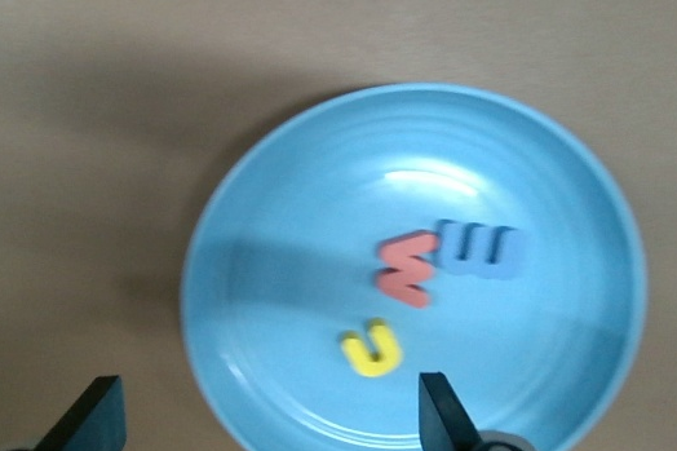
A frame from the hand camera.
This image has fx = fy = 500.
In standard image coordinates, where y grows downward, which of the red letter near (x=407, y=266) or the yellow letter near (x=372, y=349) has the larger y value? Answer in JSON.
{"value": "the yellow letter"}

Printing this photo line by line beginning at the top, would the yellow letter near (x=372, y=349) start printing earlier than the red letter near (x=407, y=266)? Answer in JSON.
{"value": "no"}

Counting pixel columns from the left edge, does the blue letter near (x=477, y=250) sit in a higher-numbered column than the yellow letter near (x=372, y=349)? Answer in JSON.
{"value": "yes"}

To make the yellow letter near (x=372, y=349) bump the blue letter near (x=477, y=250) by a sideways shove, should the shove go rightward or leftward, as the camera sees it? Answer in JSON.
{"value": "rightward"}

